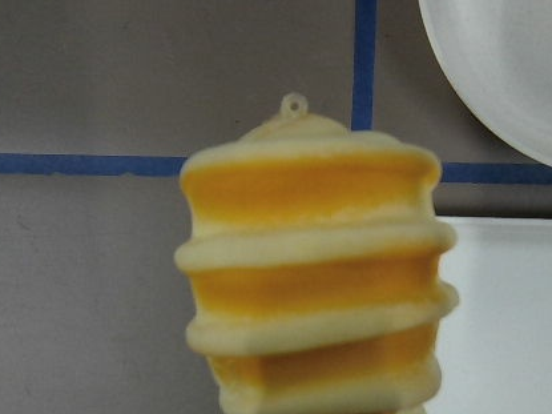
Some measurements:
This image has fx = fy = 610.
Question: Do you think pixel (420, 360) or pixel (375, 47) is closer to the camera?
Answer: pixel (420, 360)

Question: Pixel (57, 39) — depth, in centimetres?
Answer: 30.1

Question: What distance is pixel (495, 76) from the camera at, in centimetres?
Answer: 28.8

Question: what's the real distance pixel (495, 76) to pixel (420, 360)
In centimetres, please.
Answer: 19.9

Question: Does pixel (327, 67) sit beyond the 13 cm mark from the camera? Yes or no?
Answer: Yes

Question: Is pixel (48, 410) nearer than 20 cm to the camera or not? Yes or no?
Answer: No

Question: depth of pixel (161, 111)
In centimetres, please.
Answer: 30.4

